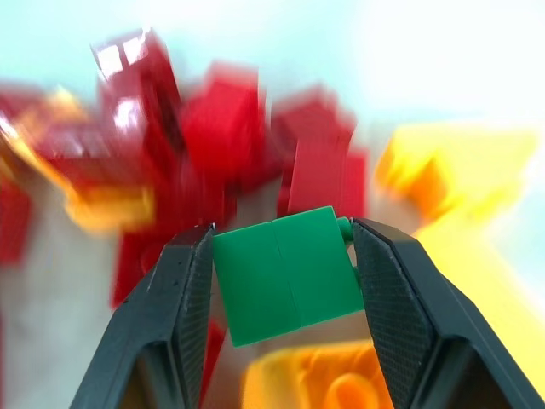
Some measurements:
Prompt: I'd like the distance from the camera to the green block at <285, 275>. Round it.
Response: 10 cm

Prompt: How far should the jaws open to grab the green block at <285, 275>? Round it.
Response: 4 cm

